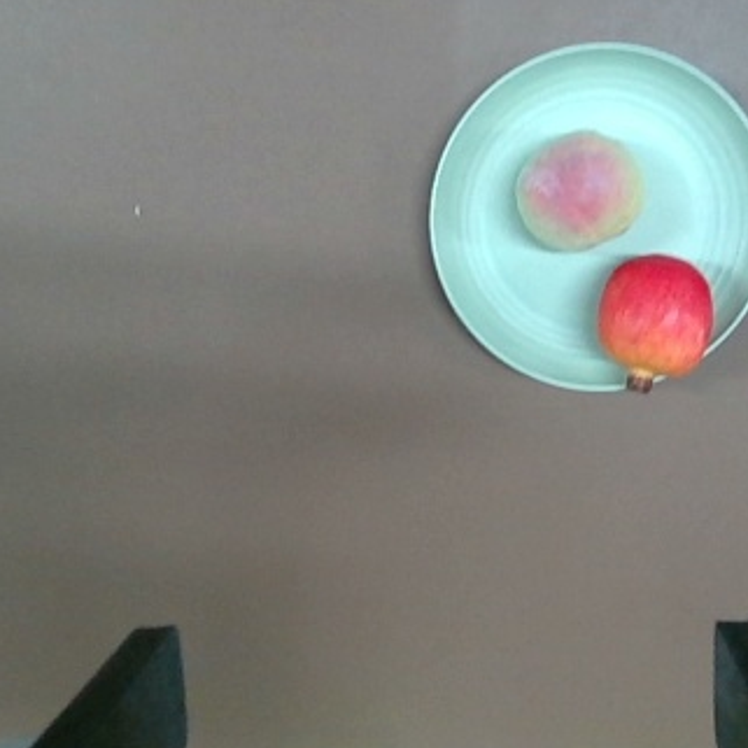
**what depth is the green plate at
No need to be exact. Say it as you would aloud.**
six hundred ten millimetres

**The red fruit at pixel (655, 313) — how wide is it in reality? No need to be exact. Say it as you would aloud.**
seventy-two millimetres

